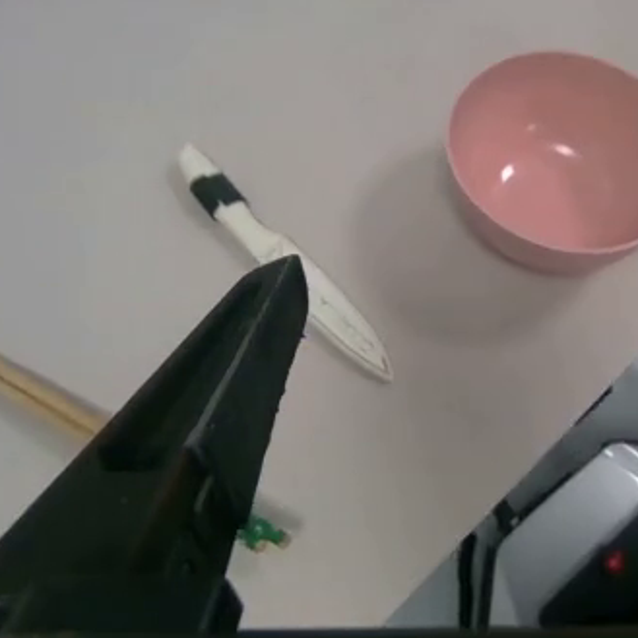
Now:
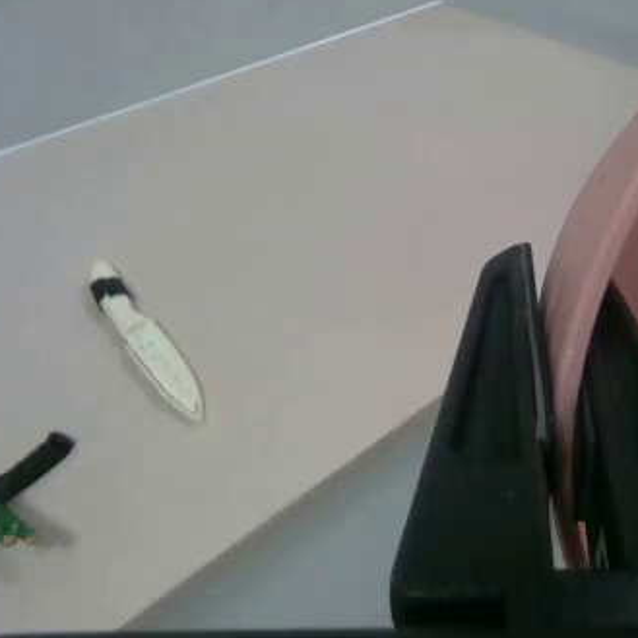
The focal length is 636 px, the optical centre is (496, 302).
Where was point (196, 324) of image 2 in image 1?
[340, 245]
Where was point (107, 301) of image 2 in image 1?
[223, 211]
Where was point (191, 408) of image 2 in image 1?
[379, 364]
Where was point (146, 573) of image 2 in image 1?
[401, 560]
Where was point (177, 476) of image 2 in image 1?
[392, 448]
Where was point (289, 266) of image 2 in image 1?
[422, 161]
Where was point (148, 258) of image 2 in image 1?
[239, 139]
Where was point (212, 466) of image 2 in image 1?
[426, 436]
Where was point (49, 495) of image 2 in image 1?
[259, 476]
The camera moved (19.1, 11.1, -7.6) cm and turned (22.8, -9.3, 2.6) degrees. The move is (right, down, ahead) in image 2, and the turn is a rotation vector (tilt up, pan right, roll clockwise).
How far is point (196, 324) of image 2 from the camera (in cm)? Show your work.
Match in image 1: (340, 245)
Lens distortion: small
With the camera's turn undone = (340, 245) rotated by (-22.8, 9.3, -2.6) degrees = (446, 508)
Disparity in x = 446 - 196 = 250 px
Pixels from centre = 446 - 496 = -50 px
Depth = (focal length * move right - pixels from centre * move ahead) / disparity = (636 * 19.1 - (-50) * (-7.6)) / 250 = (12147.6 - 380) / 250 = 11767.6 / 250 = 47.1 cm
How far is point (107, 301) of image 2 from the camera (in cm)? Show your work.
Match in image 1: (223, 211)
Lens distortion: small
With the camera's turn undone = (223, 211) rotated by (-22.8, 9.3, -2.6) degrees = (336, 477)
Disparity in x = 336 - 107 = 229 px
Pixels from centre = 336 - 496 = -160 px
Depth = (focal length * move right - pixels from centre * move ahead) / disparity = (636 * 19.1 - (-160) * (-7.6)) / 229 = (12147.6 - 1216) / 229 = 10931.6 / 229 = 47.7 cm
